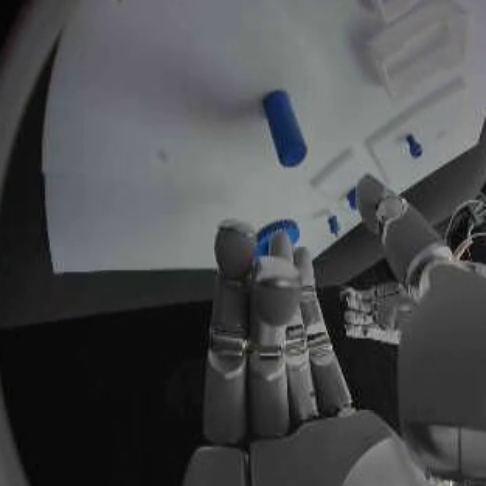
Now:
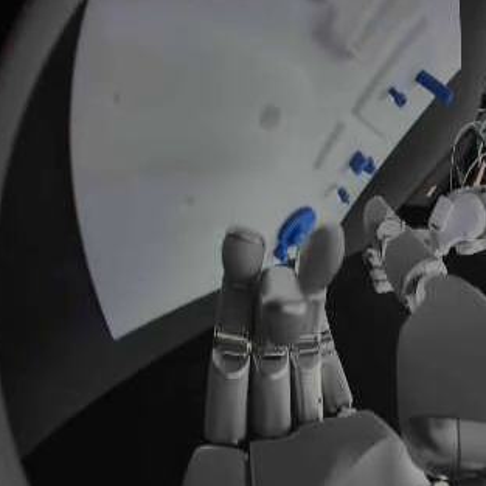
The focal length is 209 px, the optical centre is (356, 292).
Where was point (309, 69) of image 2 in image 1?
[335, 75]
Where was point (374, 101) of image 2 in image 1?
[390, 141]
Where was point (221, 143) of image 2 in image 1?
[217, 110]
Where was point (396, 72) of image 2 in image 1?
[420, 121]
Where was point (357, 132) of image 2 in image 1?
[364, 167]
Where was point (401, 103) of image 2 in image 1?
[415, 154]
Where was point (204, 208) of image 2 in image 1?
[180, 176]
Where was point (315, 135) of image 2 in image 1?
[321, 151]
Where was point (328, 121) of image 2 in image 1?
[338, 141]
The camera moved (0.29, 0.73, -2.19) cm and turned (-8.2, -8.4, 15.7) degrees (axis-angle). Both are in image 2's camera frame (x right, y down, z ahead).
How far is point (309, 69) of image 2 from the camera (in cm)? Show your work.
Same point in image 1: (335, 75)
Lens distortion: too large to triangulate
Depth ≈ 11.9 cm
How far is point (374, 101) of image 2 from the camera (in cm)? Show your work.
Same point in image 1: (390, 141)
Lens distortion: too large to triangulate
Depth ≈ 19.4 cm
